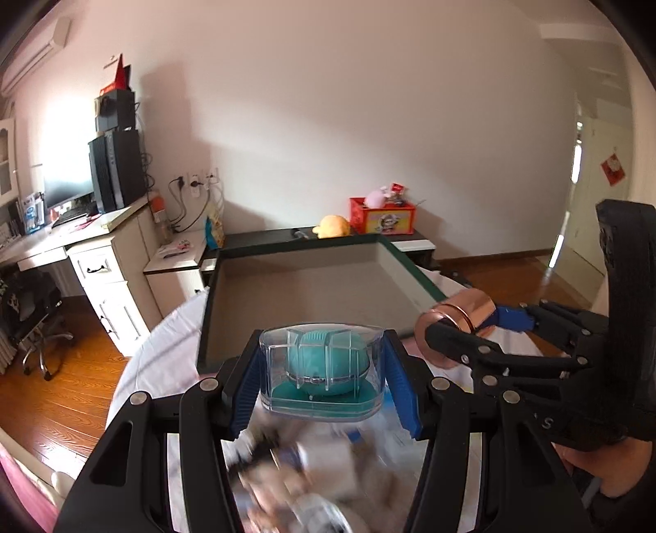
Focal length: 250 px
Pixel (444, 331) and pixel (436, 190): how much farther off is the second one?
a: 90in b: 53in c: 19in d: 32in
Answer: b
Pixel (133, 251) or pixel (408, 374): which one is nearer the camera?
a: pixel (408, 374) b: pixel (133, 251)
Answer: a
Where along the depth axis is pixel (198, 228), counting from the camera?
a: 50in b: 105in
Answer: a
